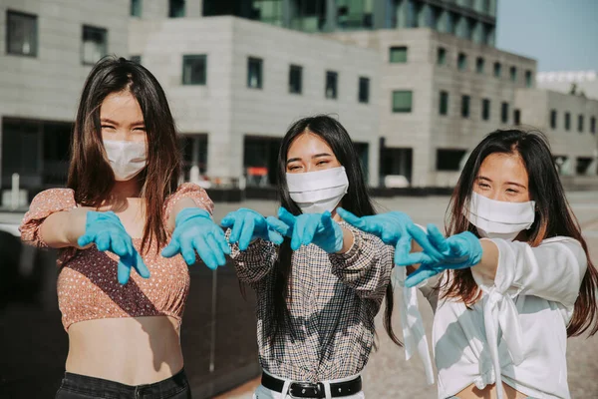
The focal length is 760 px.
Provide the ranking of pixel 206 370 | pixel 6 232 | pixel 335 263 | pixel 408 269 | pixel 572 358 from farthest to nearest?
pixel 572 358 > pixel 206 370 > pixel 6 232 > pixel 408 269 > pixel 335 263

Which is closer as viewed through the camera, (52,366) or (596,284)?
(596,284)

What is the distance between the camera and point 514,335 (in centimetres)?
252

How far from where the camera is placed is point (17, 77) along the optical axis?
29.2 meters

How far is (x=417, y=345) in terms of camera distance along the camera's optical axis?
9.64ft

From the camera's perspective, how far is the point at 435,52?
170 feet

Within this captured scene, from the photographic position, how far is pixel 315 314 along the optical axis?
276 cm

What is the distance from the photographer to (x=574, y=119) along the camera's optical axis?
6875 cm

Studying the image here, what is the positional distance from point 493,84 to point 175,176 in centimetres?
5781

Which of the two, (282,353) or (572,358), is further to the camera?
(572,358)

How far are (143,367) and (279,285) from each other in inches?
23.1

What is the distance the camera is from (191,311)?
5.41 metres

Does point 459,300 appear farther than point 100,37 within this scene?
No

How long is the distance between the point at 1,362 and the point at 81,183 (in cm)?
167

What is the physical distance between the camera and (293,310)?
2.78m

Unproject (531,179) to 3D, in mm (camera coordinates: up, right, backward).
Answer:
(73, 832, -2715)

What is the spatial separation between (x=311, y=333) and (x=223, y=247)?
0.87 meters

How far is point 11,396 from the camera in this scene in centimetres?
390

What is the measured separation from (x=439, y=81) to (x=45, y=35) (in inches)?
1155

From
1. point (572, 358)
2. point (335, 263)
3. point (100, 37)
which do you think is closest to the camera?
point (335, 263)

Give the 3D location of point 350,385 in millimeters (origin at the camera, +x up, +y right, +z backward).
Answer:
(-666, 184, -2721)

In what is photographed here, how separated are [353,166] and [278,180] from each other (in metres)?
0.30

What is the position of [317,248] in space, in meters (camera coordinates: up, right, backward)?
(-0.18, 0.07, -2.85)
